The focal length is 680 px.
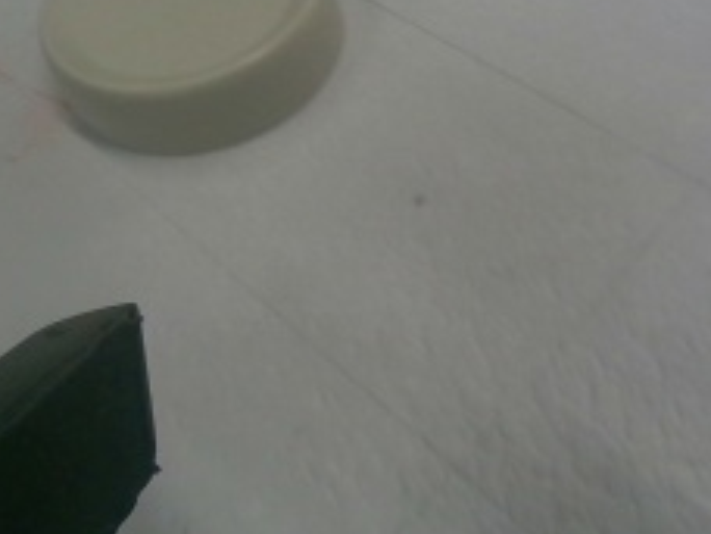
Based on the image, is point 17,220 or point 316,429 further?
point 17,220

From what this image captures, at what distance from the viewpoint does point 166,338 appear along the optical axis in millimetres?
164

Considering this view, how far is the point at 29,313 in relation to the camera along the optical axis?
0.569ft

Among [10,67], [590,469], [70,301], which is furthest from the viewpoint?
[10,67]

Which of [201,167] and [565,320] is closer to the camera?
[565,320]

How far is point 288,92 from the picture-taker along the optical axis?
190mm

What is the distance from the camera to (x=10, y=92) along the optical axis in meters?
0.21

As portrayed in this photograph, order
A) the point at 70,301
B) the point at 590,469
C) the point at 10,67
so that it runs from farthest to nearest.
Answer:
1. the point at 10,67
2. the point at 70,301
3. the point at 590,469

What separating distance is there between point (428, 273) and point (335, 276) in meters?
0.02

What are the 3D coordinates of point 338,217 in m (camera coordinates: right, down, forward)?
(-0.004, -0.013, 0.175)

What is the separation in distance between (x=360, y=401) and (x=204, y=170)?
0.08m

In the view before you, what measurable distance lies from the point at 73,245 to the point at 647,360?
14.4 centimetres

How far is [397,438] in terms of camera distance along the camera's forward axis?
143mm

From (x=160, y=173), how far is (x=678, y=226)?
13.5 centimetres

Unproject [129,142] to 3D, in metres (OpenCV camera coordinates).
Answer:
(-0.061, -0.034, 0.194)

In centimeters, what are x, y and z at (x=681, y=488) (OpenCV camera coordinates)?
(6.5, 4.4, 12.8)

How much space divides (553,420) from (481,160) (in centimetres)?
7.1

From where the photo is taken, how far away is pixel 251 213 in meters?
0.18

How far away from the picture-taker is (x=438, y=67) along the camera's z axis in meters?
0.20

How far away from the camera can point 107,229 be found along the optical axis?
0.18 meters

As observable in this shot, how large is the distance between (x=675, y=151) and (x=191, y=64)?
0.13 meters

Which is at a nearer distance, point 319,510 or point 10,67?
point 319,510

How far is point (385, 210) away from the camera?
173mm
